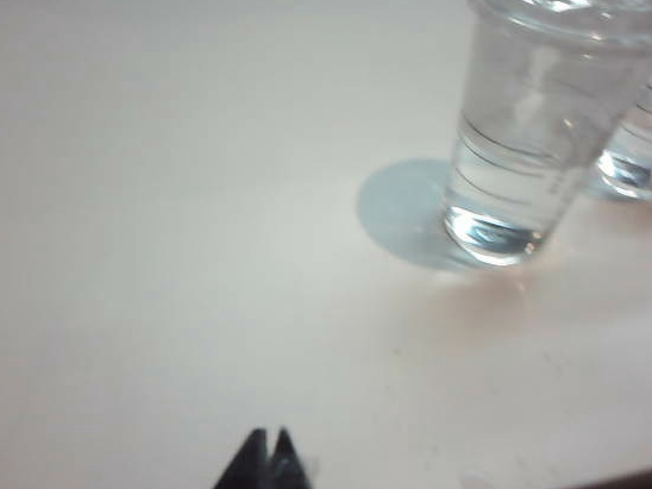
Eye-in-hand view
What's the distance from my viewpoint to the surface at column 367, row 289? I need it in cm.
30.3 cm
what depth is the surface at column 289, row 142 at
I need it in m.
0.394 m
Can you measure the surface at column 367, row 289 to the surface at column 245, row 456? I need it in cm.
21.9 cm
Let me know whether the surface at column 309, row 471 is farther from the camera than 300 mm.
No
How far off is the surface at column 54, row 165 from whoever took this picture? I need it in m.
0.366 m
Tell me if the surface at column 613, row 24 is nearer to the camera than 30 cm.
Yes
